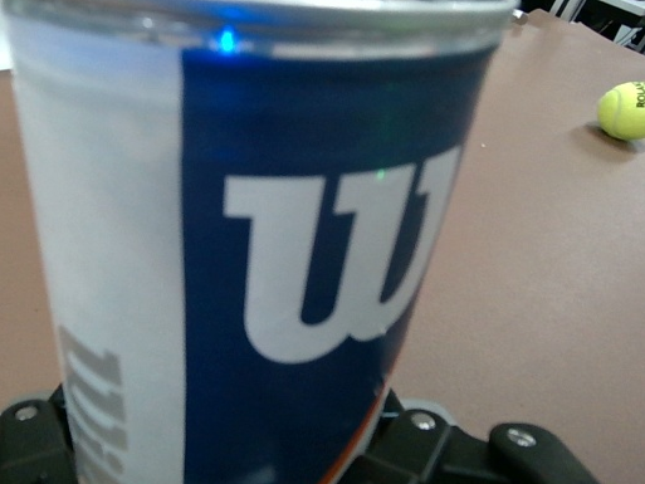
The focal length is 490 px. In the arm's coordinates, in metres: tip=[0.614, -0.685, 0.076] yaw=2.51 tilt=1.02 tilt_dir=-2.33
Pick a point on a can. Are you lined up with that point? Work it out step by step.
Can: pixel (243, 120)
Where the gripper would land if lowered straight down: (205, 478)
Offset right in the picture: about -0.016 m (measured parallel to the ground, though from here the point appears right of the landing spot)
Offset up in the picture: about -0.043 m (measured parallel to the ground, though from here the point appears above the landing spot)
Picture right, in the arm's axes = (cos(yaw), sin(yaw)) = (cos(2.51), sin(2.51)) = (-0.807, 0.590)
Picture up, in the arm's axes = (-sin(yaw), cos(yaw)) = (-0.590, -0.807)
Move = offset right * picture right + offset up * picture up = -0.016 * (-0.807, 0.590) + (-0.043) * (-0.590, -0.807) = (0.038, 0.025) m
Target = tip + move = (0.614, -0.685) + (0.038, 0.025) = (0.652, -0.660) m
Distance to move = sqrt(0.038^2 + 0.025^2) = 0.045 m
Lined up (within 0.02 m)? 0.045 >= 0.02, so no
